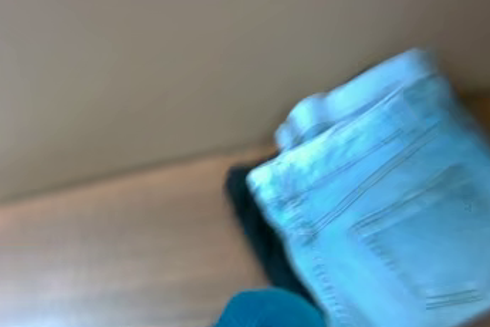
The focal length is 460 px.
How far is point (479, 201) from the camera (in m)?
0.451
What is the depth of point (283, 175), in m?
0.502
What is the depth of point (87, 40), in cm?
46.0
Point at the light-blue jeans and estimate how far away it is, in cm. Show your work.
Location: (425, 233)
Edges: (353, 81), (477, 318)
Apparent span = sqrt((477 - 353)**2 + (318 - 81)**2) = 267 px
Physical span ~ 27.9 cm
Distance = focal length * physical span / apparent span = 460 * 27.9 / 267 = 48.1 cm
